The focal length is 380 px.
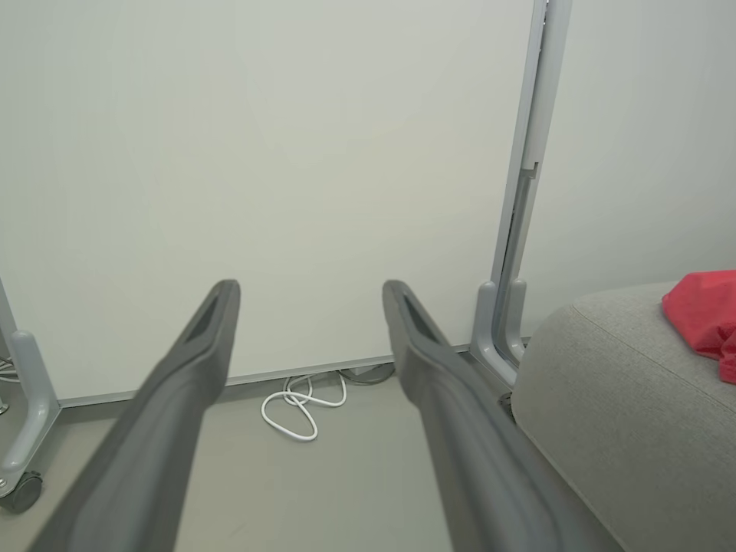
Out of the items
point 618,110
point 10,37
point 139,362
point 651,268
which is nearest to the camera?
point 10,37

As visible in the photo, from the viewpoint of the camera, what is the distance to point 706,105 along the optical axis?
2.807 ft

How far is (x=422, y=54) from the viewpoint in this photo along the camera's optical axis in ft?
2.107

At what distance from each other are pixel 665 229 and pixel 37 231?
4.408ft

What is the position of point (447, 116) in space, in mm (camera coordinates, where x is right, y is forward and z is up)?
(147, 702, 294)

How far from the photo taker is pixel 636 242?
965 mm

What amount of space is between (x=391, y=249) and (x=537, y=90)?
0.414 meters

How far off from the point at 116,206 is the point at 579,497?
0.824 metres

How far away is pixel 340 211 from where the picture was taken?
71.1cm

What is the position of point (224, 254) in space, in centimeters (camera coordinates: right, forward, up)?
(-26.6, 67.4, 3.9)

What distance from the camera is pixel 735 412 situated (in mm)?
387

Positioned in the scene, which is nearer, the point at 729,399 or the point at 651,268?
the point at 729,399

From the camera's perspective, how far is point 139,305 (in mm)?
661

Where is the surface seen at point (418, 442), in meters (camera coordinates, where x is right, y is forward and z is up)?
(0.099, 0.758, -0.328)

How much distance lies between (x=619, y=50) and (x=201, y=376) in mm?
963

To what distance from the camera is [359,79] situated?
0.627 meters

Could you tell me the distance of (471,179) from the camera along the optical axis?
0.768 metres

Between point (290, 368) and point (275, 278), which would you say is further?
point (290, 368)

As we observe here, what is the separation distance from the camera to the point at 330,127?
0.644 m

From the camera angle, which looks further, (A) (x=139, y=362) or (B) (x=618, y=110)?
(B) (x=618, y=110)

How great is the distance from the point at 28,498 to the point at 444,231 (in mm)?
901

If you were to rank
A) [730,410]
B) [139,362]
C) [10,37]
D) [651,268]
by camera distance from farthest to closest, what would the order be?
1. [651,268]
2. [139,362]
3. [10,37]
4. [730,410]

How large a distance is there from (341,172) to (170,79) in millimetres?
318
